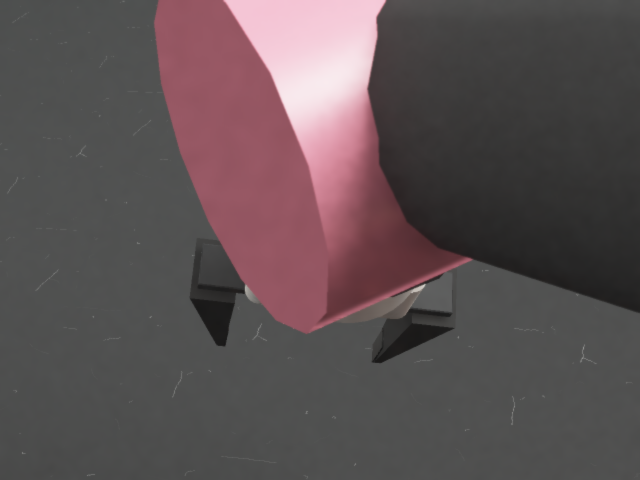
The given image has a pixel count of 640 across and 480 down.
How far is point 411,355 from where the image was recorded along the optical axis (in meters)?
0.763

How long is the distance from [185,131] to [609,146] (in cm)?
18.2

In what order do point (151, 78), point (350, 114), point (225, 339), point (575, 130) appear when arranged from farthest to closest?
point (151, 78) > point (225, 339) > point (350, 114) > point (575, 130)

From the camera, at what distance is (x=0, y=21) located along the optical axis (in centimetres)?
126.2

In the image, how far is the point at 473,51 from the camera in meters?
0.247

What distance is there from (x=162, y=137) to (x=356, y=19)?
2.474 feet

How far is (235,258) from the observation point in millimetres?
363

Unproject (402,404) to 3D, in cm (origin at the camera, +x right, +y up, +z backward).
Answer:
(5.3, -10.6, -72.7)

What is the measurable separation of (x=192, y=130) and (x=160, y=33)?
1.22 inches

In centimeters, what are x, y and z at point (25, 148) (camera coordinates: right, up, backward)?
(-26.9, 8.3, -103.3)

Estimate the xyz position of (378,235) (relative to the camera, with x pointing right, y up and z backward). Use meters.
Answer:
(0.015, 0.001, -0.292)

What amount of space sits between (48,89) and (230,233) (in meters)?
0.814

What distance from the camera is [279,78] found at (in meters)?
0.275

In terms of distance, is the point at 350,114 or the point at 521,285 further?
the point at 521,285

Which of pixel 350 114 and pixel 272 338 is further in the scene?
pixel 272 338

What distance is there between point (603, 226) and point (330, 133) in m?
0.085

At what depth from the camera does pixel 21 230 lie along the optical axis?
928 millimetres

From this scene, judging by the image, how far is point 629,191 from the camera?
0.668 ft

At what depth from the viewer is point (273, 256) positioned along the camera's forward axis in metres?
0.327

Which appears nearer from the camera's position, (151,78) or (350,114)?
(350,114)

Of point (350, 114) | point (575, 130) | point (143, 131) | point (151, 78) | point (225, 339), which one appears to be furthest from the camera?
point (151, 78)

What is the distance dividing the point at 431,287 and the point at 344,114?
231 mm

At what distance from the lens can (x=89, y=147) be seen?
1023mm
